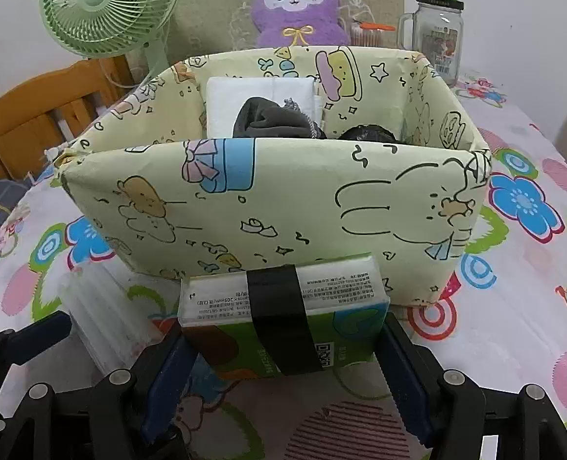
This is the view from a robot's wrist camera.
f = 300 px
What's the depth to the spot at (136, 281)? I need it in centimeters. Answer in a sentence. The z-distance from the camera to the spot at (136, 281) is 19.0 centimeters.
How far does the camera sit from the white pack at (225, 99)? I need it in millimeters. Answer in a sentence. The white pack at (225, 99) is at a depth of 209 millimeters.
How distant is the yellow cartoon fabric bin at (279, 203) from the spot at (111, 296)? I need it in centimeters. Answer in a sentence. The yellow cartoon fabric bin at (279, 203) lies at a distance from the spot at (111, 296) of about 14.8 centimeters.
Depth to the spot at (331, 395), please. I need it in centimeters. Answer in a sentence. In this image, the depth of the spot at (331, 395) is roughly 12.8 centimeters.
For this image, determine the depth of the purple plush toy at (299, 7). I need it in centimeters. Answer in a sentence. The camera is separated from the purple plush toy at (299, 7) by 35.3 centimeters.
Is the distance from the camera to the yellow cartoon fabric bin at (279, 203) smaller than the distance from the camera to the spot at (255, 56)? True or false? True
